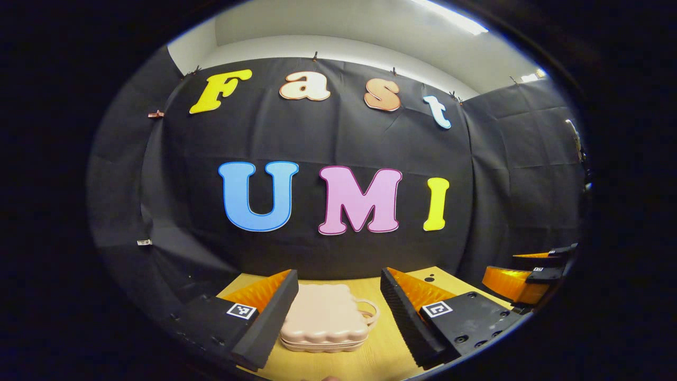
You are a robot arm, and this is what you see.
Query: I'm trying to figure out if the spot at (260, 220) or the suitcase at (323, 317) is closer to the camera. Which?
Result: suitcase at (323, 317)
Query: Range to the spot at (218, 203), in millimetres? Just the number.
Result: 568
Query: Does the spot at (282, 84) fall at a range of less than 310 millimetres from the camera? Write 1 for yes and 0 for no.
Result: 0
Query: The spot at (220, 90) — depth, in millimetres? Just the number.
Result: 481
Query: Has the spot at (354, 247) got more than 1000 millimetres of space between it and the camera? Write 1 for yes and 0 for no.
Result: 0
